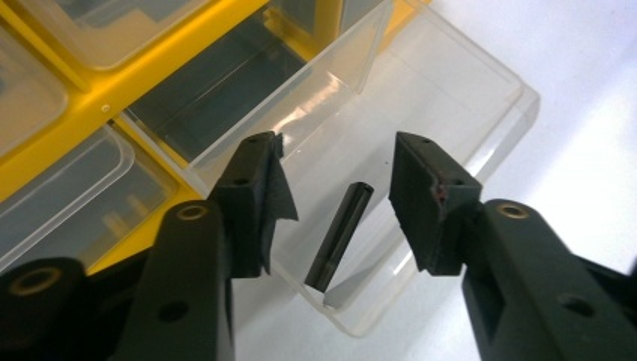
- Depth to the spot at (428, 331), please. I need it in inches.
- Its depth is about 7.6 inches.
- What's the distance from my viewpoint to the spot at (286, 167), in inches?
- That's 8.7 inches.
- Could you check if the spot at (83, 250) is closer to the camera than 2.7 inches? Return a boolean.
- False
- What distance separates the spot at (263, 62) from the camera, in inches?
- Estimated at 8.6 inches.
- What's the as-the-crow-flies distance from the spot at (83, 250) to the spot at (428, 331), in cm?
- My estimate is 19.6 centimetres.
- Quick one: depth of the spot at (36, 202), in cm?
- Roughly 10.1 centimetres from the viewpoint.
